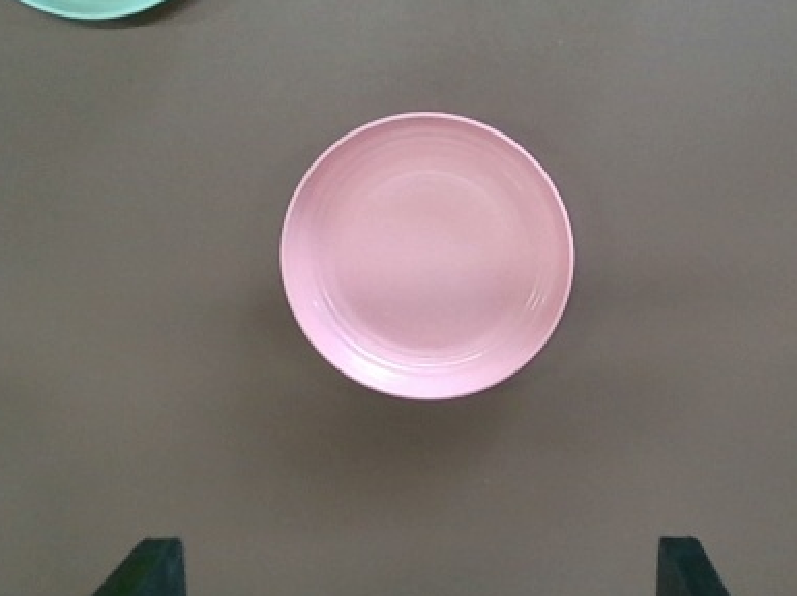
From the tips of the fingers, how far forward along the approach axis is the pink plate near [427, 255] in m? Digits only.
0.401

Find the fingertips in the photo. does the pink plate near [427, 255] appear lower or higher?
higher

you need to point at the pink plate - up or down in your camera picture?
up

